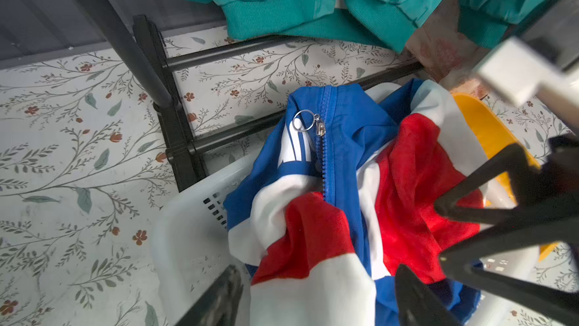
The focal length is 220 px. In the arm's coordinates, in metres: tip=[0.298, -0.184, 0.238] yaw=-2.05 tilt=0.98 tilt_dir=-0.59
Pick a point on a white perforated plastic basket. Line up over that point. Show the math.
White perforated plastic basket: pixel (189, 248)
Going straight down, the gripper lands at: (303, 276)
Gap right in the image ≈ -0.105 m
Gap up in the image ≈ 0.024 m
Image right, in the arm's axes = (cos(yaw), sin(yaw)) = (cos(-2.05), sin(-2.05)) = (-0.461, -0.887)
Image up, in the arm's axes = (-sin(yaw), cos(yaw)) = (0.887, -0.461)
Move = gap right * image right + gap up * image up = -0.105 * (-0.461, -0.887) + 0.024 * (0.887, -0.461) = (0.070, 0.082) m
New position = tip + move = (0.298, -0.184) + (0.070, 0.082) = (0.368, -0.102) m
Distance to move = sqrt(0.070^2 + 0.082^2) = 0.108 m
Lined up already (within 0.02 m)? 0.108 >= 0.02, so no
